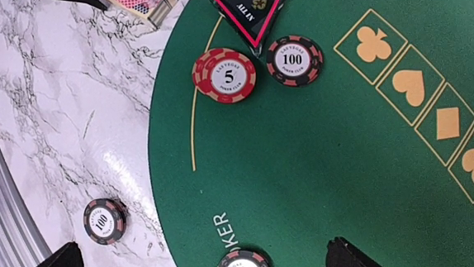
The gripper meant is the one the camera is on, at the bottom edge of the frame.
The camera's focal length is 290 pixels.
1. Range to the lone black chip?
0.219 m
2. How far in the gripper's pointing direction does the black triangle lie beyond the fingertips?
0.169 m
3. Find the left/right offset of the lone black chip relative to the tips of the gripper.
Left 0.083 m
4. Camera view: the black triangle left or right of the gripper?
Right
